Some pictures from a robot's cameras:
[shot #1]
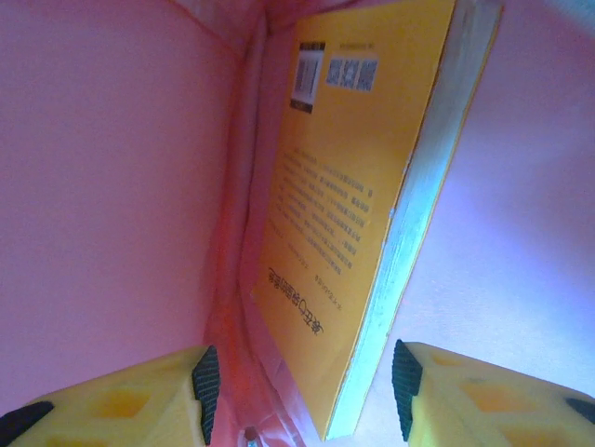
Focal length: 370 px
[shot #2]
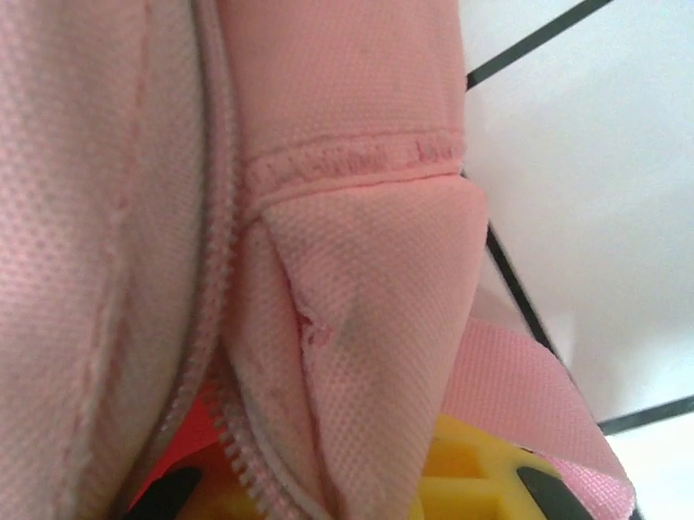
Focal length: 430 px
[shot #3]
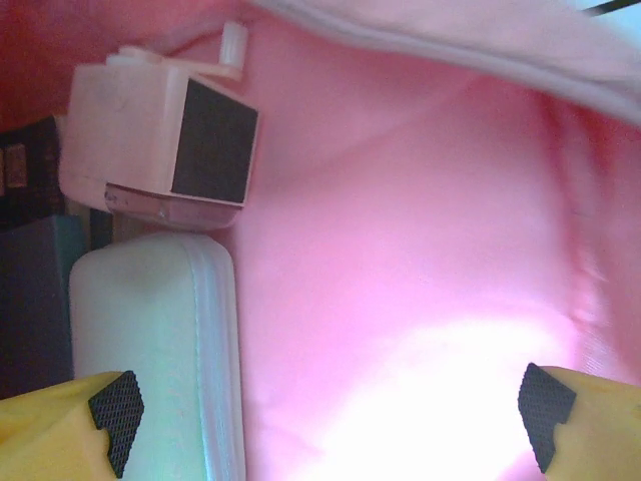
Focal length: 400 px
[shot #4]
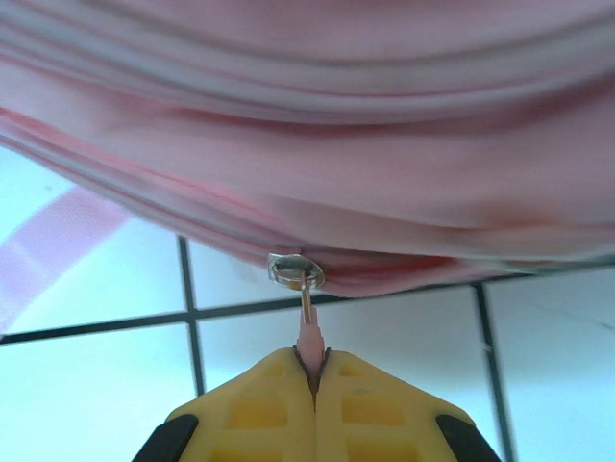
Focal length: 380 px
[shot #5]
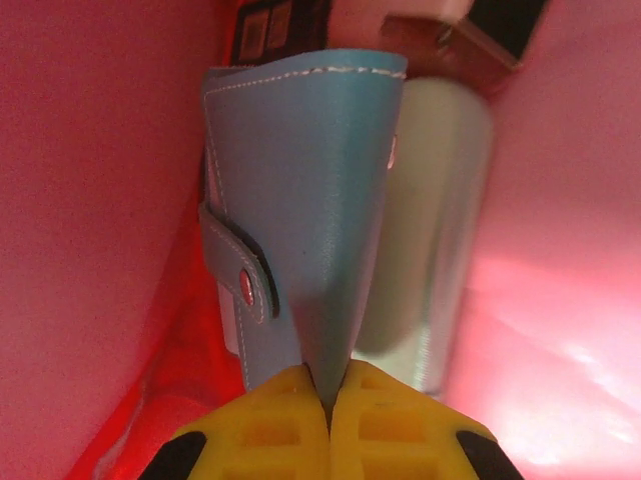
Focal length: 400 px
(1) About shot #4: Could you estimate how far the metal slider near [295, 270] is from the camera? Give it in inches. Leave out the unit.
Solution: 4.7
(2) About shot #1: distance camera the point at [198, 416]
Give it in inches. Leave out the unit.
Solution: 3.1
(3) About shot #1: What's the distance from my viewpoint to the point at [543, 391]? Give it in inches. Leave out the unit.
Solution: 2.5
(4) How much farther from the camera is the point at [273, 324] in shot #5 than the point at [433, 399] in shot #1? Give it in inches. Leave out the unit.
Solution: 1.4
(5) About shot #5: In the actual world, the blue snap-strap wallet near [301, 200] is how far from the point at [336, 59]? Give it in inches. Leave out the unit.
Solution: 1.0
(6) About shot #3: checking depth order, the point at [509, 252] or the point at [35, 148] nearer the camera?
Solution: point at [509, 252]
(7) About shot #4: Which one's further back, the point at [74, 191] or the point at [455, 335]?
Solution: point at [74, 191]
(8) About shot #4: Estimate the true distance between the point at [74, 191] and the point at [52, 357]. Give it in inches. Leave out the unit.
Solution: 2.6
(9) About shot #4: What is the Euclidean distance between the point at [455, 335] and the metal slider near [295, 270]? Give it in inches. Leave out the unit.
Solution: 2.2
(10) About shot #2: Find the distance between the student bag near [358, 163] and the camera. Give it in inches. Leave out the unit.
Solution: 2.3
